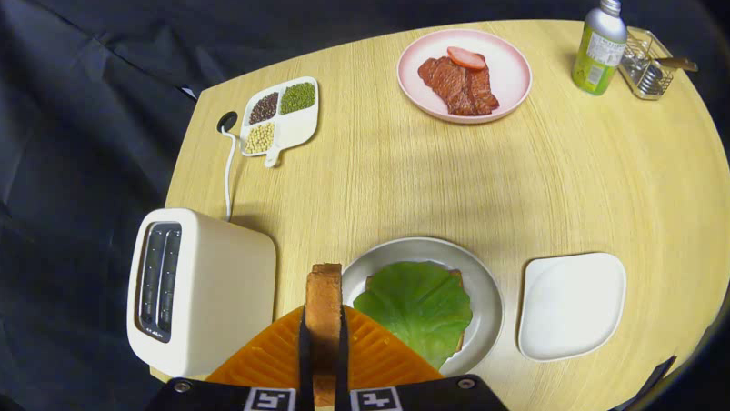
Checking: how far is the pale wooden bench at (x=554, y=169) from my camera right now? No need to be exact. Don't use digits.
thirty-three centimetres
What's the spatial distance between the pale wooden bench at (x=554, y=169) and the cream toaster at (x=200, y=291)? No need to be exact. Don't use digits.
forty-four centimetres
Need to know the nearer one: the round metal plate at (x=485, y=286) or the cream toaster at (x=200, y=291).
the cream toaster
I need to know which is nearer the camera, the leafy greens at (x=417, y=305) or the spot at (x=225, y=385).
the spot at (x=225, y=385)
